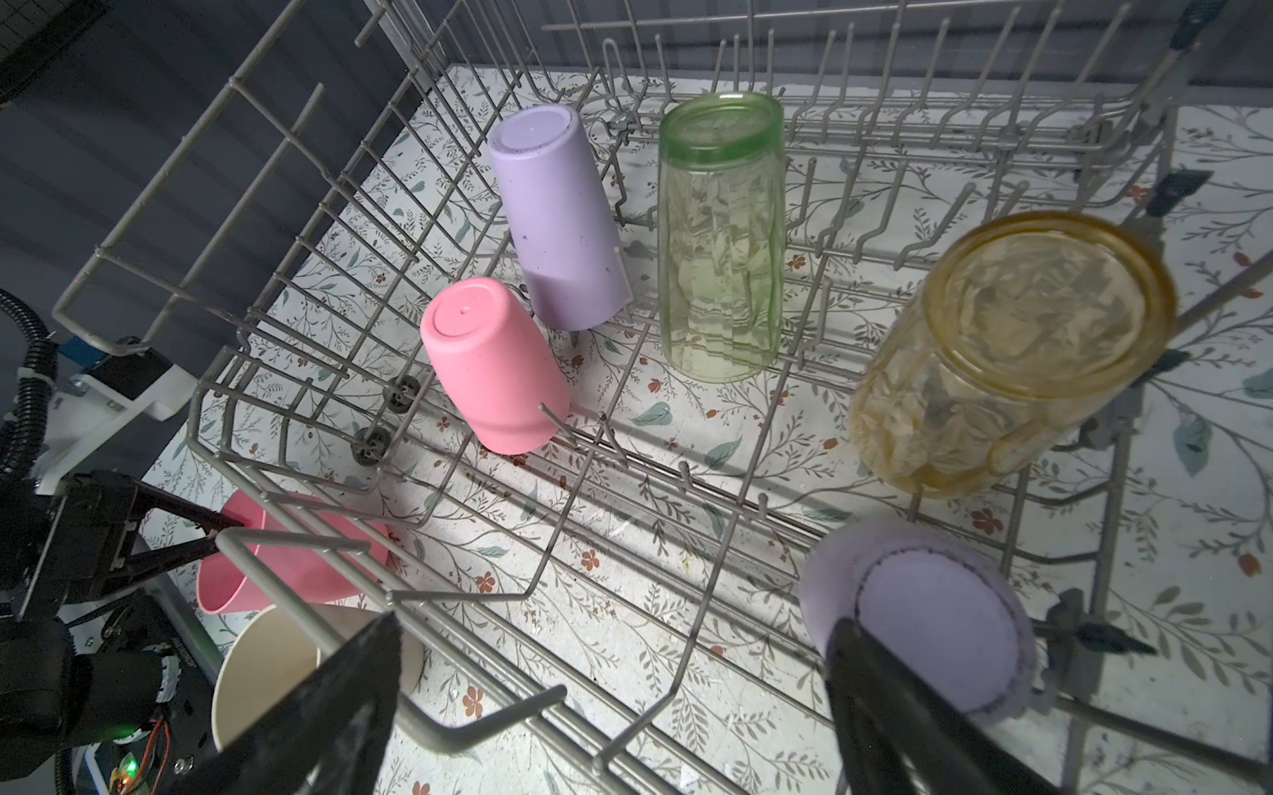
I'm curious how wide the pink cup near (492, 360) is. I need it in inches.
around 2.6 in

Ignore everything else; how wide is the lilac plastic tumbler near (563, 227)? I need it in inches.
around 2.6 in

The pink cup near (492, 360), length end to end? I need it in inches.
around 4.5 in

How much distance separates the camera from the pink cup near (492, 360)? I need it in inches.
around 10.3 in

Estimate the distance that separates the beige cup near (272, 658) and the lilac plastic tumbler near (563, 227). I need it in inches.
around 12.7 in

